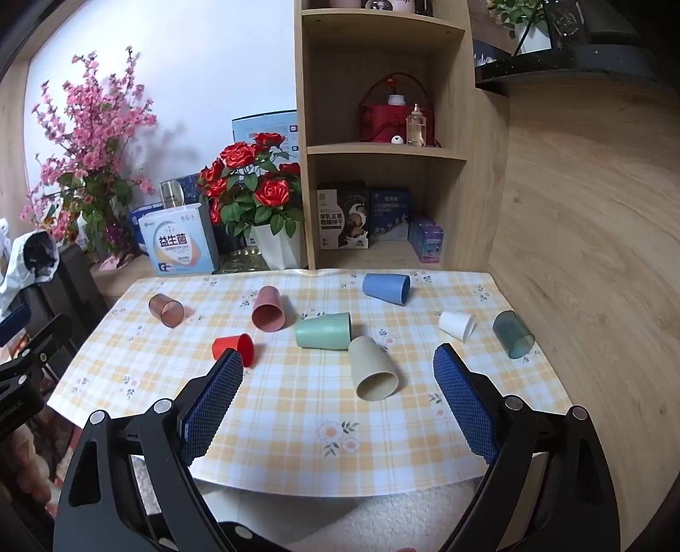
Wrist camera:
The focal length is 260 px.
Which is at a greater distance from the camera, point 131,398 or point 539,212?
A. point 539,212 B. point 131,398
A.
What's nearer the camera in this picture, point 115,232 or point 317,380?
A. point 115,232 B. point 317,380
B.
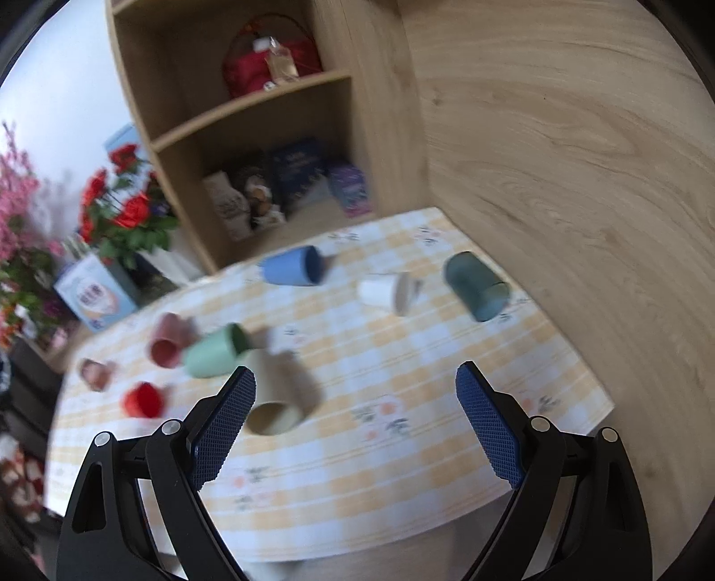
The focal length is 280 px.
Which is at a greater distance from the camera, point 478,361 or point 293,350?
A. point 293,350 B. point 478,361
A.
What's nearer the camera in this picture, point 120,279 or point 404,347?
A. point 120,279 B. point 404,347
B.
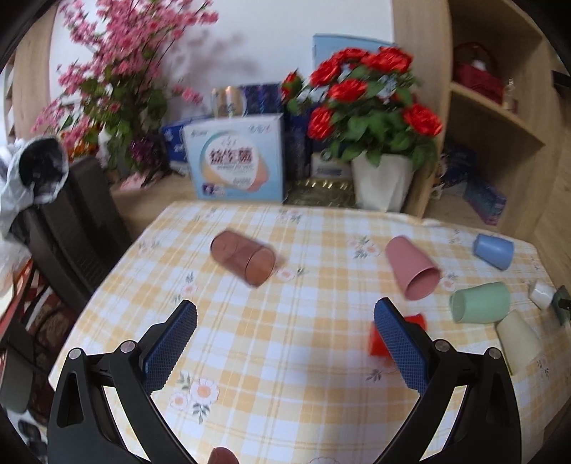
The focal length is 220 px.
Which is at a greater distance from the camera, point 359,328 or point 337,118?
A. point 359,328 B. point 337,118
B.
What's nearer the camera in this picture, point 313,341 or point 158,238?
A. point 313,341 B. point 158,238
A.
